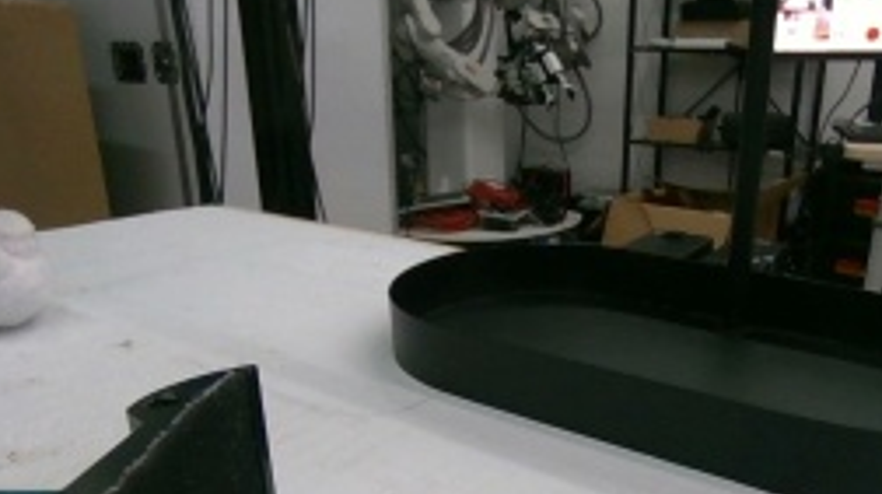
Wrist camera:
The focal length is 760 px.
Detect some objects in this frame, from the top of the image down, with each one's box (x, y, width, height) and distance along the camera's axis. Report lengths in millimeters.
1. cardboard box: [672, 21, 77, 25], 2936 mm
2. cardboard box: [648, 116, 56, 31], 3139 mm
3. cardboard box: [602, 175, 200, 74], 2759 mm

